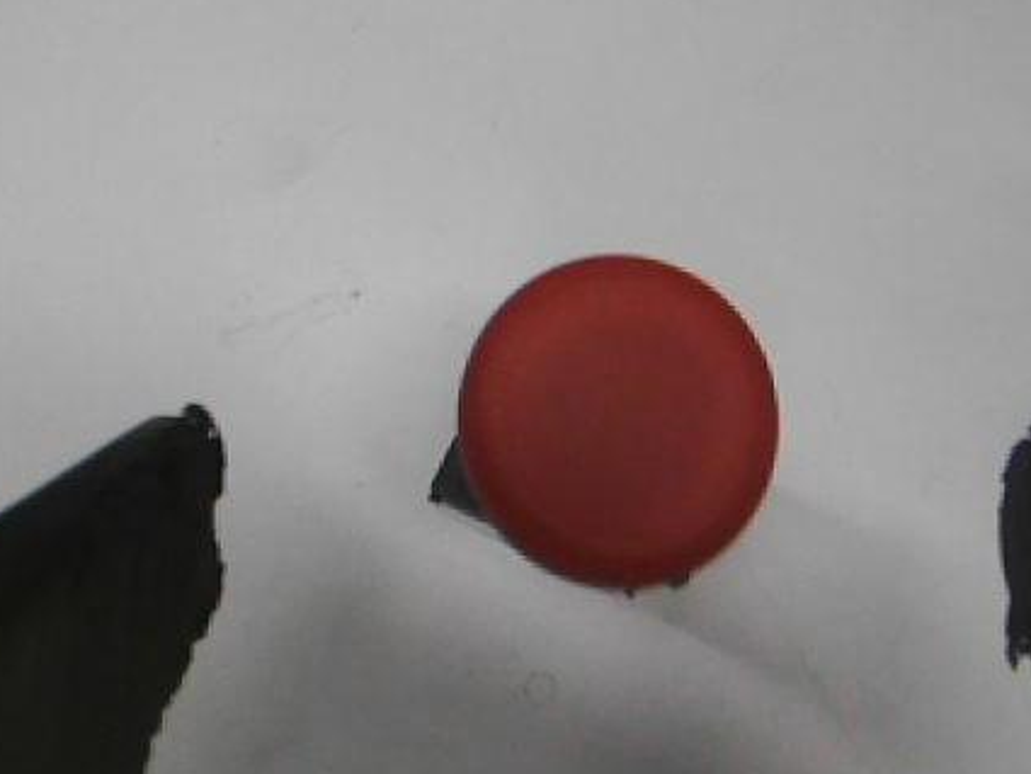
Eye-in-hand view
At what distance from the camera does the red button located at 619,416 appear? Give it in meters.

0.140

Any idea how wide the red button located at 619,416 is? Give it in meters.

0.038

